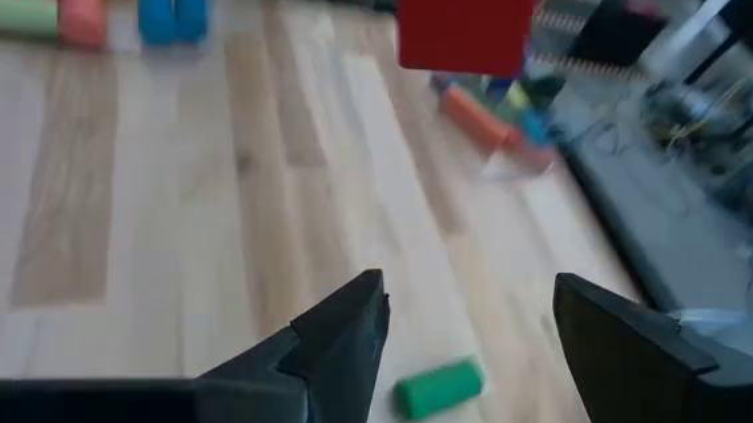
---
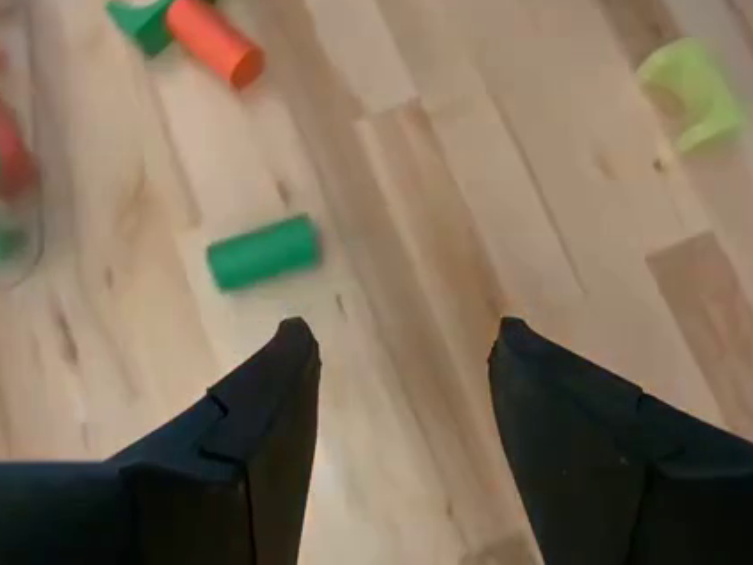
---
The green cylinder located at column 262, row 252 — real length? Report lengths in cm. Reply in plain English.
Probably 6.4 centimeters.

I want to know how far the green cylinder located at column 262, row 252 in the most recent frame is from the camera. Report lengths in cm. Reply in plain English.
The camera is 32.4 centimeters from the green cylinder located at column 262, row 252 in the most recent frame.

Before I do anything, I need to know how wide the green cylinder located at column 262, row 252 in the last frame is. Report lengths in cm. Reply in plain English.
2.9 centimeters

